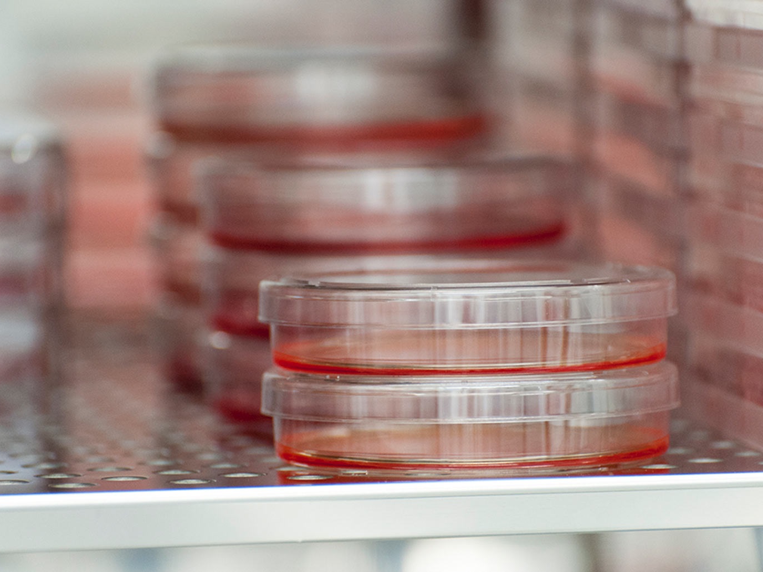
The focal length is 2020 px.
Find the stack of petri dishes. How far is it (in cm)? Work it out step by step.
Location: (470, 368)
Edges: (266, 374), (674, 368)
Span in pixels = sqrt((674 - 266)^2 + (374 - 368)^2) = 408 px
Physical span: about 9.3 cm
Distance = focal length * physical span / span in pixels = 2020 * 9.3 / 408 = 46.0 cm
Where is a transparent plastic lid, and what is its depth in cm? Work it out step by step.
Location: (470, 397)
Edges: (262, 403), (674, 393)
Span in pixels = sqrt((674 - 262)^2 + (403 - 393)^2) = 412 px
Physical span: about 9.3 cm
Distance = focal length * physical span / span in pixels = 2020 * 9.3 / 412 = 45.6 cm
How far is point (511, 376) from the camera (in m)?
0.453
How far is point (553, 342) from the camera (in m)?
0.456
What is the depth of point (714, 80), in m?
0.505
